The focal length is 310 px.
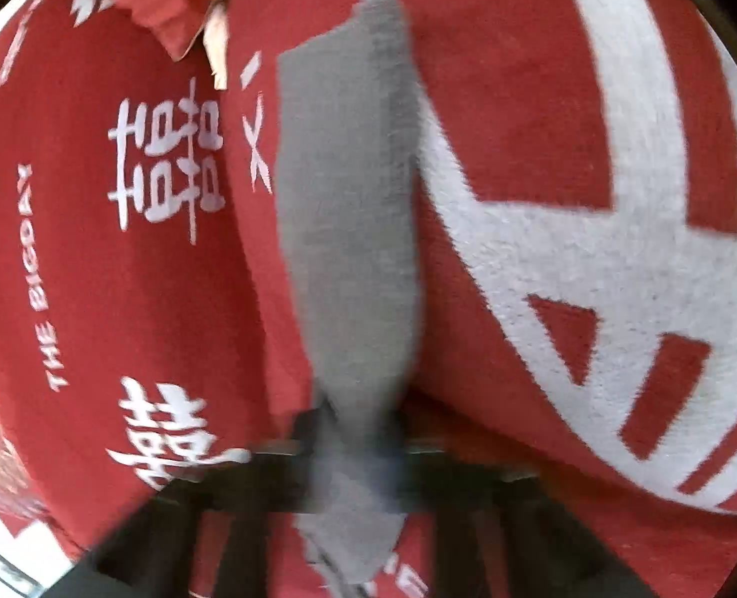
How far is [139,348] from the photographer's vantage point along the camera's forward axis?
0.196 metres

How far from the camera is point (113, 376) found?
0.190 meters

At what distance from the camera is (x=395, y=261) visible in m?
0.078

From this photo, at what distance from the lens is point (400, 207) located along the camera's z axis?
0.235 ft

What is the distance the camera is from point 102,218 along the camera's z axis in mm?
164

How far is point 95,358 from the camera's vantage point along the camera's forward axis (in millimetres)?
179

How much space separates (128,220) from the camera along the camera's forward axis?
0.575ft

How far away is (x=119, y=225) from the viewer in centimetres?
17.2

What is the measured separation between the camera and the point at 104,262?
17.1 centimetres
